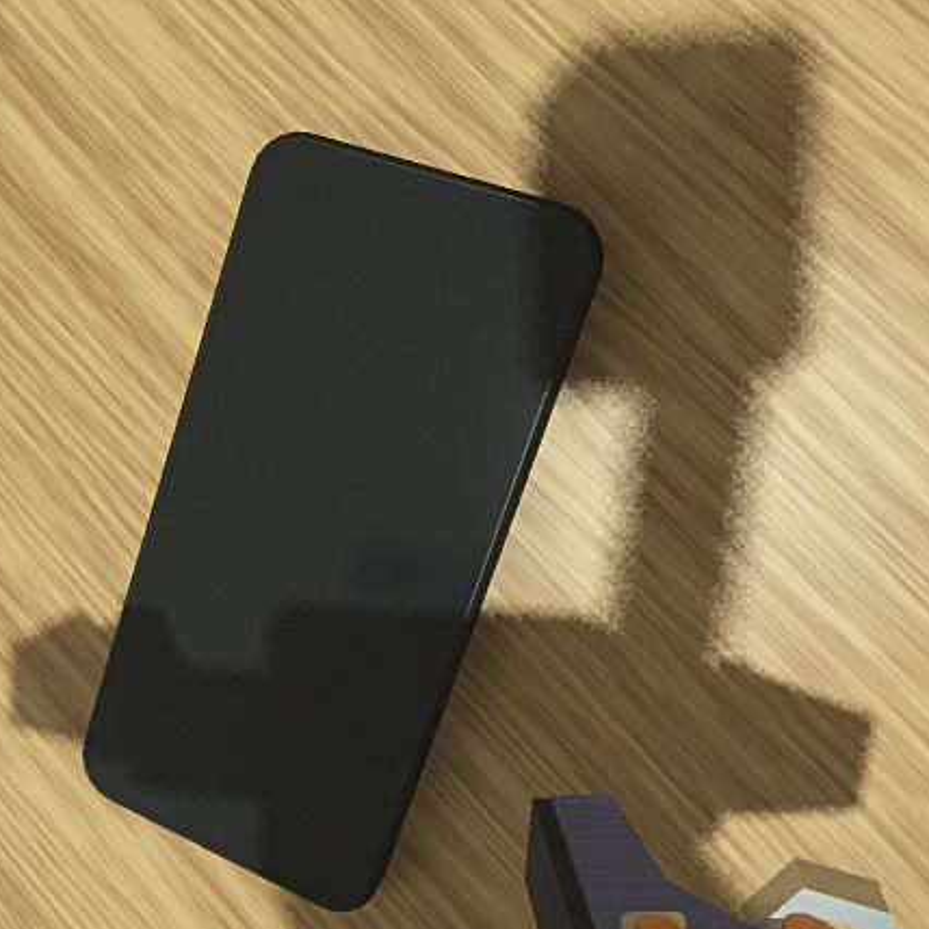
| EE-frame vertical error the nut | 5 cm down |
| fingertips → the spot at pixel (9, 672) | 15 cm |
| the phone from fingertips, gripper axes | 2 cm to the right / 0 cm up / 10 cm forward |
